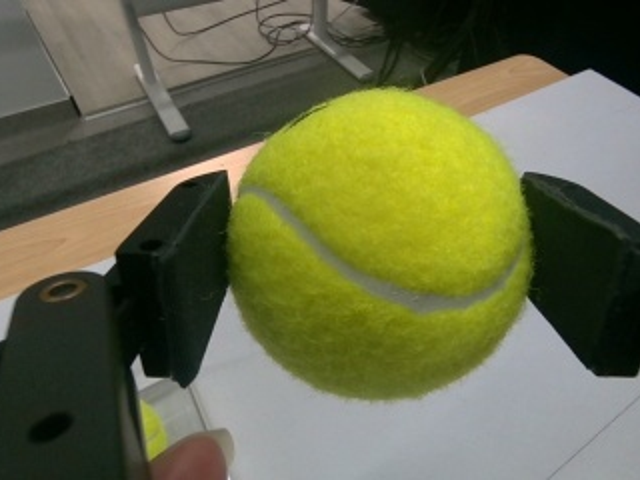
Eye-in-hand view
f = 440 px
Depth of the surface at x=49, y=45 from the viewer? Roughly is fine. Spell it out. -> One hundred ninety-nine centimetres
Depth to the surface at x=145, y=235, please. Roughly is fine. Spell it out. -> Eight centimetres
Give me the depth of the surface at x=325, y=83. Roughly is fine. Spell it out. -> One hundred eighty-three centimetres
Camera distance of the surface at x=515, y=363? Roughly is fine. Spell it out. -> Thirty centimetres
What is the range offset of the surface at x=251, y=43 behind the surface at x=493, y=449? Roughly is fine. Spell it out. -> One hundred seventy-nine centimetres
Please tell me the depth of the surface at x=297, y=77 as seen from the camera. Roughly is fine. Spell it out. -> One hundred eighty-six centimetres
